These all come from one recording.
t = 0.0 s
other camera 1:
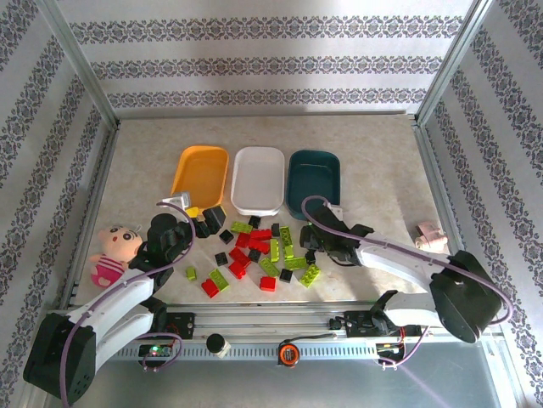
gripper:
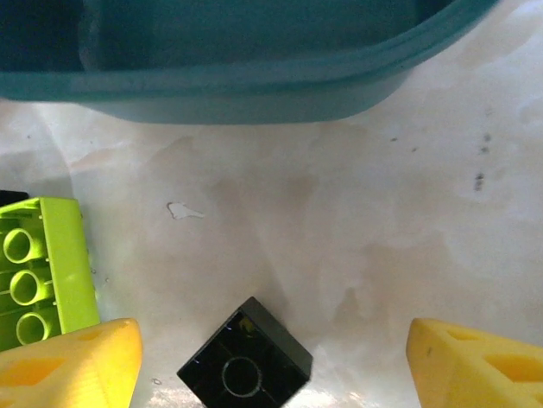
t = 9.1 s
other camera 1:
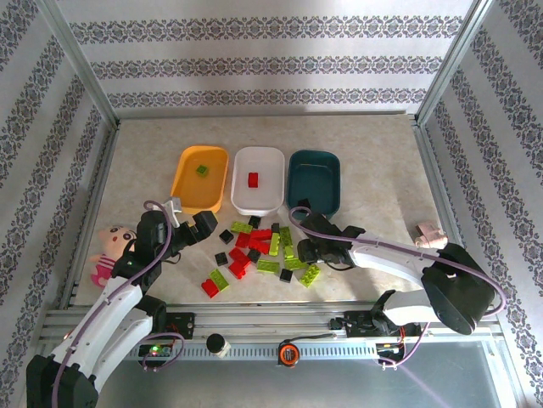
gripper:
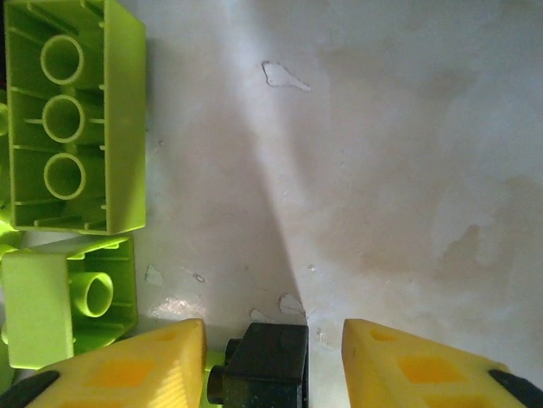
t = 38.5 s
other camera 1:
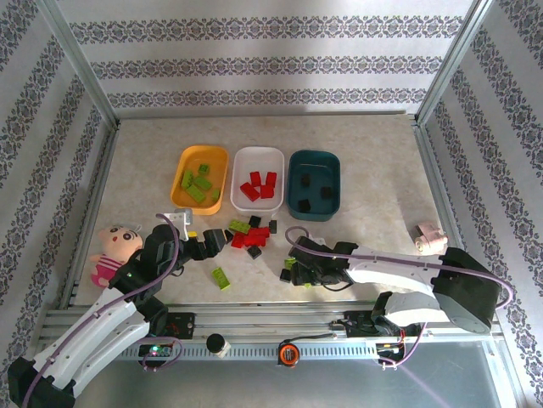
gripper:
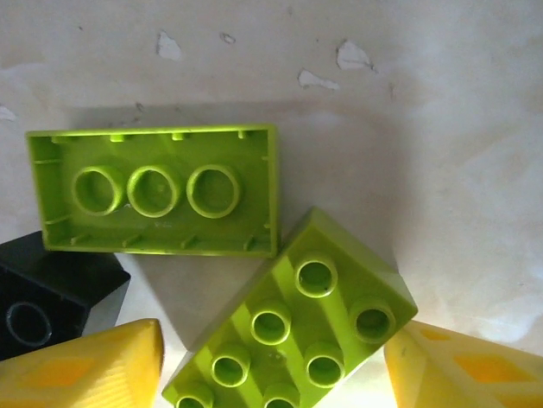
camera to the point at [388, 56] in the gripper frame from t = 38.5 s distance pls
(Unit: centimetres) From the lens, the point at [388, 56] in the gripper frame from t = 38.5 s is about 8.1 centimetres away.
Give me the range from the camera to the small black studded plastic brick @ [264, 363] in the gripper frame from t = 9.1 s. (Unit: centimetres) Relative to the camera, the small black studded plastic brick @ [264, 363] in the gripper frame from t = 9.1 s sits at a depth of 8.6 centimetres.
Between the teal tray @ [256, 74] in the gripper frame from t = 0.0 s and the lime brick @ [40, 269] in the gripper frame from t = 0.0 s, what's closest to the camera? Of the teal tray @ [256, 74] in the gripper frame from t = 0.0 s and the lime brick @ [40, 269] in the gripper frame from t = 0.0 s, nearest the camera position is the teal tray.
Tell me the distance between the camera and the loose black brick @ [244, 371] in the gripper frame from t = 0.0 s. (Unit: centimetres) The range from the camera to the loose black brick @ [244, 371] in the gripper frame from t = 0.0 s is 11.0 centimetres.
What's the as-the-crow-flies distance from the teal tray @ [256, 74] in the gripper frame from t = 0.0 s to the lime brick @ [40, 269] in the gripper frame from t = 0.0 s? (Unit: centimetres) As the crow flies, the teal tray @ [256, 74] in the gripper frame from t = 0.0 s to the lime brick @ [40, 269] in the gripper frame from t = 0.0 s is 11.6 centimetres.
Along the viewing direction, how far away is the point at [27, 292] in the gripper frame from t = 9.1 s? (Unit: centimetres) The distance between the lens and the point at [27, 292] in the gripper frame from t = 9.1 s is 8.7 centimetres.
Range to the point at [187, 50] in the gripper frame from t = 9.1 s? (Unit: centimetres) The point at [187, 50] in the gripper frame from t = 9.1 s is at a depth of 10.8 centimetres.
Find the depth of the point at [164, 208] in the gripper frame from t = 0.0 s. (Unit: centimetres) Measured from the camera, the point at [164, 208] in the gripper frame from t = 0.0 s is 14.0 centimetres away.
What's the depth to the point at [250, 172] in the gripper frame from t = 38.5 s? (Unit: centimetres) Relative to the camera, the point at [250, 172] in the gripper frame from t = 38.5 s sits at a depth of 8.3 centimetres.
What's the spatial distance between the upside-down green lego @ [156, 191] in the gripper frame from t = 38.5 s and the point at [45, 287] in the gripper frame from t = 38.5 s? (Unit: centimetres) distance from the upside-down green lego @ [156, 191] in the gripper frame from t = 38.5 s to the point at [45, 287] in the gripper frame from t = 38.5 s is roughly 3.5 centimetres
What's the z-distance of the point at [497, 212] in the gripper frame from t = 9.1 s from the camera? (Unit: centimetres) The point at [497, 212] in the gripper frame from t = 9.1 s has a depth from the camera of 9.7 centimetres.
